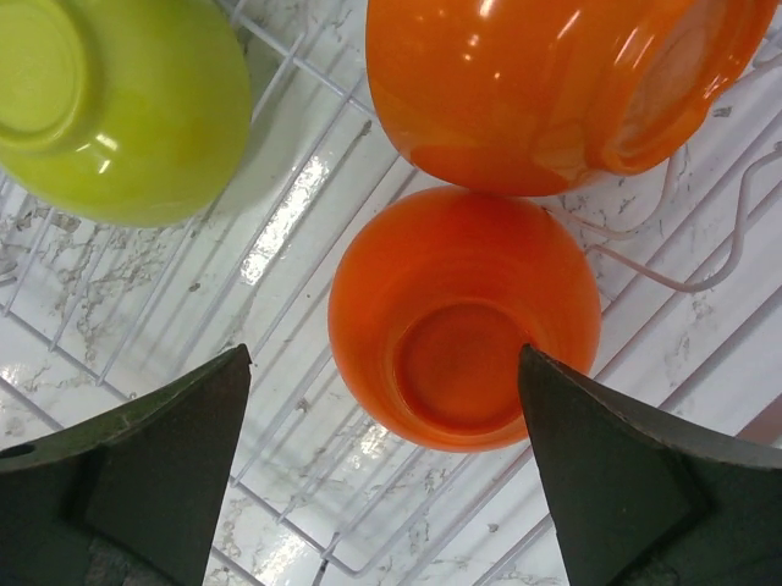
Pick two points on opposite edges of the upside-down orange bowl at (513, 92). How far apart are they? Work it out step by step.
Real span ≈ 9.2 cm
Opposite edges: (373, 98), (715, 98)
Span in the image = 715 - 373 = 342 px
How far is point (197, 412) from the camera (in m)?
0.109
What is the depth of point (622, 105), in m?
0.104
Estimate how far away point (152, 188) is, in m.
0.182
